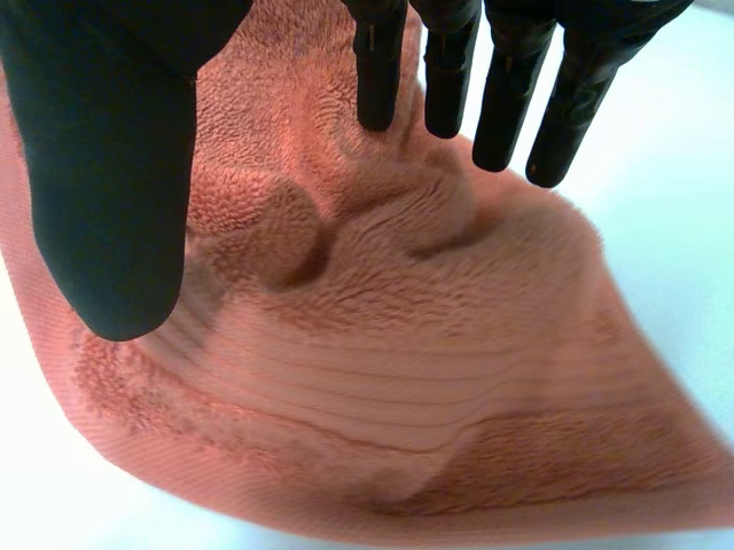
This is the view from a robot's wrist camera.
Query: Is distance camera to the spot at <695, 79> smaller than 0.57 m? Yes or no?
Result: yes
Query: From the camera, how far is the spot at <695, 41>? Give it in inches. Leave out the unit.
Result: 17.0
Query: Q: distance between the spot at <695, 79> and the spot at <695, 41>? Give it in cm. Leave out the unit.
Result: 7.8
